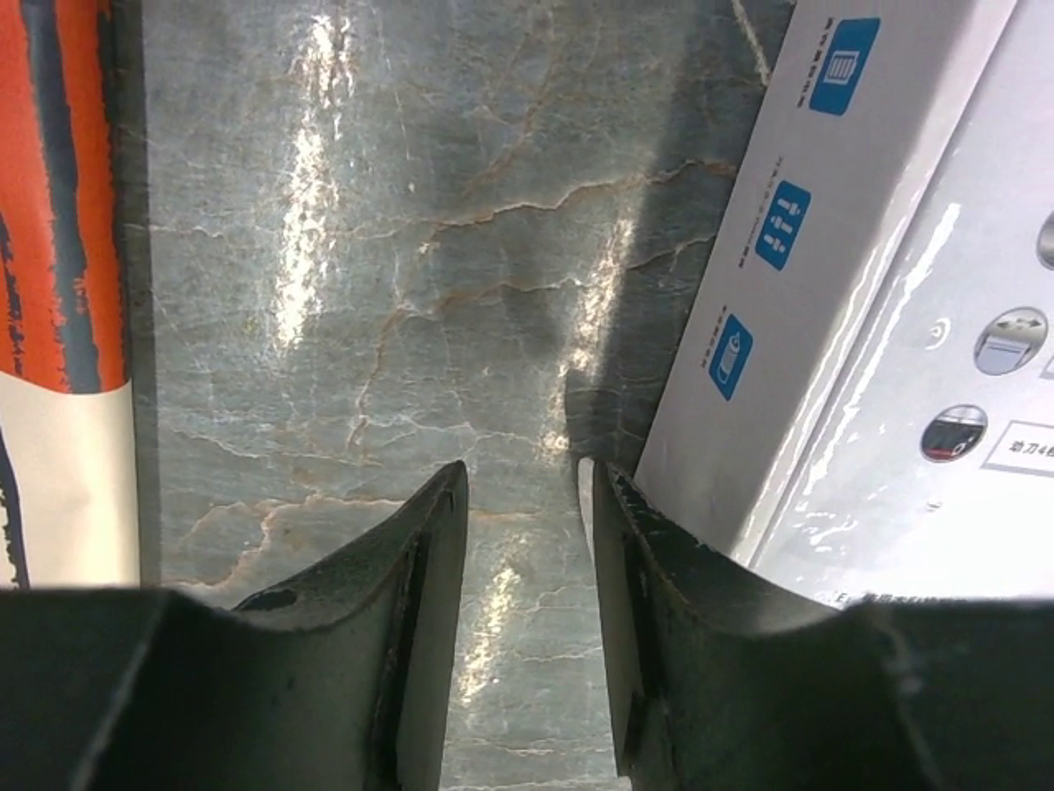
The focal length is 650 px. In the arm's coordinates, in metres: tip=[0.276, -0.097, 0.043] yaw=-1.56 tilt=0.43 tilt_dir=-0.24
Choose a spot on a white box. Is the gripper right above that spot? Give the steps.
White box: pixel (876, 254)
Spot straight below the gripper: (515, 408)
Offset right in the image: about 0.054 m
Offset up in the image: about 0.058 m
Image right, in the arm's axes = (cos(yaw), sin(yaw)) = (cos(-1.56), sin(-1.56)) = (0.011, -1.000)
Image up, in the arm's axes = (-sin(yaw), cos(yaw)) = (1.000, 0.011)
Move = offset right * image right + offset up * image up = 0.054 * (0.011, -1.000) + 0.058 * (1.000, 0.011) = (0.059, -0.053) m
Target = tip + move = (0.276, -0.097) + (0.059, -0.053) = (0.335, -0.150) m
Length of the move = sqrt(0.059^2 + (-0.053)^2) = 0.079 m
Lined up (within 0.02 m)? 0.079 >= 0.02, so no
